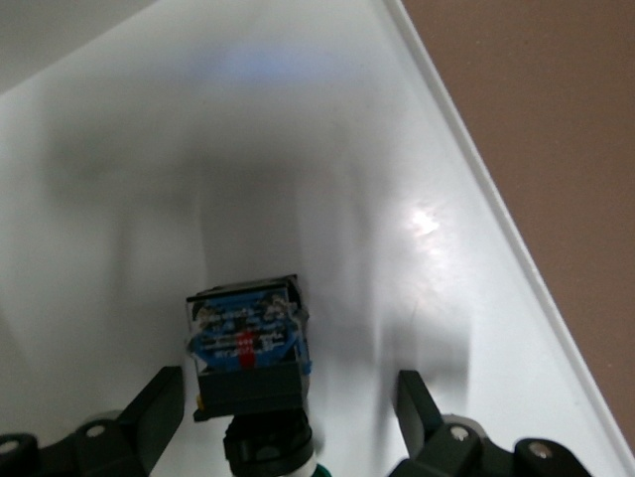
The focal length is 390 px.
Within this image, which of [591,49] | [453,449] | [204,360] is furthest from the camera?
[591,49]

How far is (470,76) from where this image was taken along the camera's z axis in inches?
8.23

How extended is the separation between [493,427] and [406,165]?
10.6 cm

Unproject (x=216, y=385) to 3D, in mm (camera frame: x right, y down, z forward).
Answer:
(-32, 45, 120)

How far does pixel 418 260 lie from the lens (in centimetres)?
14.3

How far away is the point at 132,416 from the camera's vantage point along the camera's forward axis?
11.5cm

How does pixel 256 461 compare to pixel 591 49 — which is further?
pixel 591 49

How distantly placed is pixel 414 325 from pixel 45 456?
12.0 centimetres

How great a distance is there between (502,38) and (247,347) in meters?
0.207

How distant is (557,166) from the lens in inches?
8.25

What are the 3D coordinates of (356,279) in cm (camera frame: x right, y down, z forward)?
(1.4, 1.5, 14.5)

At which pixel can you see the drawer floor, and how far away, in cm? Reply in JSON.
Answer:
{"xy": [437, 149], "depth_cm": 13.9}

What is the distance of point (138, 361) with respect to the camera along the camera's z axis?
0.152m

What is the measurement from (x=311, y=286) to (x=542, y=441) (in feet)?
0.278

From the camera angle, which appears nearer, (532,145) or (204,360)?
(204,360)

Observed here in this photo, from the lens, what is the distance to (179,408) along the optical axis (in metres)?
0.145

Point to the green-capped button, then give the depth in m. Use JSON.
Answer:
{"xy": [248, 363], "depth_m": 0.120}

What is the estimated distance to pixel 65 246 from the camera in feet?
0.494

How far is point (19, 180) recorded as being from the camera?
0.491ft
